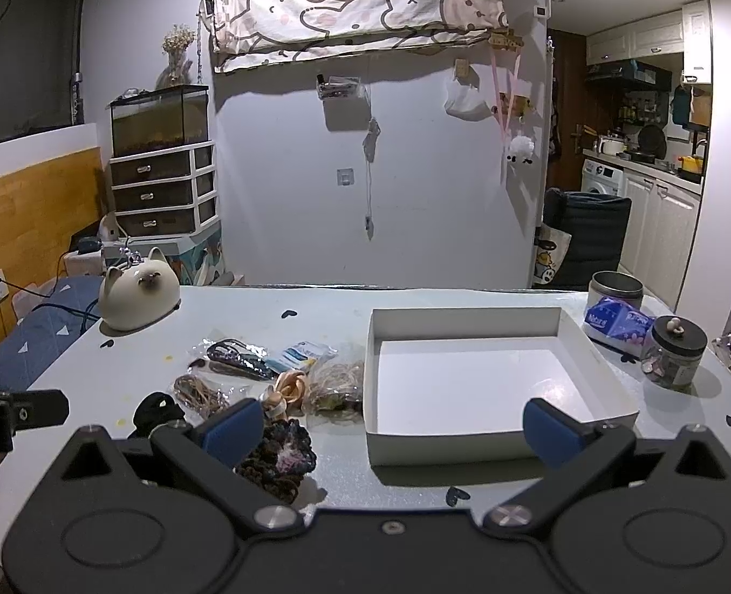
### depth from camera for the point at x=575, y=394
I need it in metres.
About 0.491 metres from the camera.

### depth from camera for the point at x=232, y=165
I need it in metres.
About 1.342 metres from the camera.

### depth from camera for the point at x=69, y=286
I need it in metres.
About 0.989 metres from the camera.

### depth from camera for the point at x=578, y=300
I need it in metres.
About 0.746 metres from the camera.

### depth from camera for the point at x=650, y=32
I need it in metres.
About 1.702 metres from the camera.

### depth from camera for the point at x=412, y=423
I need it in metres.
About 0.470 metres from the camera.

